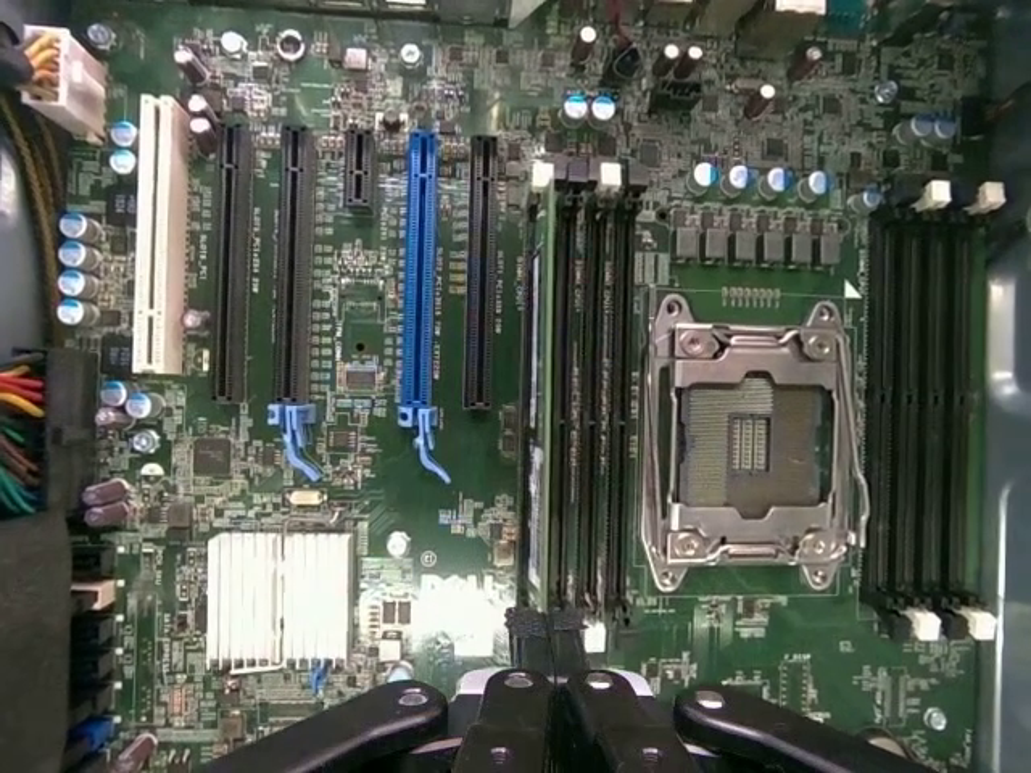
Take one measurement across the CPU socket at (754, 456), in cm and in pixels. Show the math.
Actual span ≈ 8.3 cm
Opposite edges: (754, 326), (754, 564)
Apparent span = 564 - 326 = 238 px
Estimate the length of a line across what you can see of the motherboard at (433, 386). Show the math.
Actual span ≈ 30.5 cm
Opposite edges: (102, 386), (981, 386)
Apparent span = 981 - 102 = 879 px
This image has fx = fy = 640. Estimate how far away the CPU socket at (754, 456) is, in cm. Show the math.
Distance = focal length · actual span / apparent span = 640 · 8.3 / 238 = 22.3 cm
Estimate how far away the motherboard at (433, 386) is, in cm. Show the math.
Distance = focal length · actual span / apparent span = 640 · 30.5 / 879 = 22.2 cm
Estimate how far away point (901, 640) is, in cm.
21.1
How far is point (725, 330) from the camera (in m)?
0.22
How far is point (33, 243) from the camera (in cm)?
19.9
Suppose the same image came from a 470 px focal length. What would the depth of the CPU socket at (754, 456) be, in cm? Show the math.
Distance = focal length · actual span / apparent span = 470 · 8.3 / 238 = 16.4 cm
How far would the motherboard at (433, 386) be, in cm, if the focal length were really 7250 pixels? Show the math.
Distance = focal length · actual span / apparent span = 7250 · 30.5 / 879 = 251.6 cm
